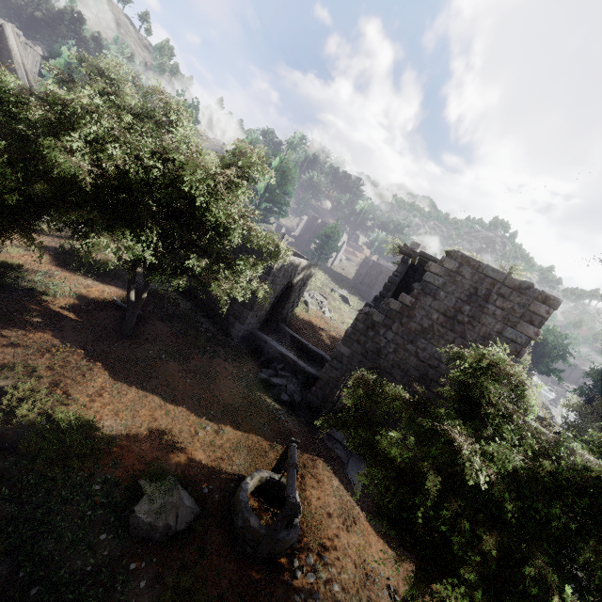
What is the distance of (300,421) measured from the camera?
13750mm

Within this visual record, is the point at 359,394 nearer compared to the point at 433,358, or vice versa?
the point at 359,394

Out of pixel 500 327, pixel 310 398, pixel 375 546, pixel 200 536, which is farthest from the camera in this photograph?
pixel 310 398

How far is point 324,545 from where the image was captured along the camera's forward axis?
851cm

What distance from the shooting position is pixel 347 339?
13656 mm

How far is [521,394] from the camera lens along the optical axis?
528 centimetres

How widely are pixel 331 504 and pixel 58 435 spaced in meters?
7.93

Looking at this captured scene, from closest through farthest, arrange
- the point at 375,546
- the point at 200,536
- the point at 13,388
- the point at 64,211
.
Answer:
the point at 200,536 → the point at 13,388 → the point at 64,211 → the point at 375,546

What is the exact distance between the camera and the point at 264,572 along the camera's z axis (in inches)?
292

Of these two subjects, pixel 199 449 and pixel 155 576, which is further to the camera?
pixel 199 449

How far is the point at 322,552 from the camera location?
8.30m

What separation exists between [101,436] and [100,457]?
2.14ft

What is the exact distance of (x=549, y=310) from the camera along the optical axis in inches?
425

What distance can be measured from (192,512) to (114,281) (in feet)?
38.5

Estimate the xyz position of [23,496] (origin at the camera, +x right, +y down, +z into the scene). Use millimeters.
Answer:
(-5887, 4134, 6375)

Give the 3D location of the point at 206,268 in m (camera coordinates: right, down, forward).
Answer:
(-3.14, -1.08, 9.98)

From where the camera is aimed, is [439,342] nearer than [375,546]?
No

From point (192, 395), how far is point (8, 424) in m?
4.73

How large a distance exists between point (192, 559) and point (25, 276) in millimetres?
12867

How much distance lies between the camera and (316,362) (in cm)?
1883

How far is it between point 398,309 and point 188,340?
9245 millimetres

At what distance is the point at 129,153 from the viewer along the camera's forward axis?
317 inches

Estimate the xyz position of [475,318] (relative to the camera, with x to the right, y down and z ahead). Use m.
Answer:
(6.80, 0.68, 11.73)
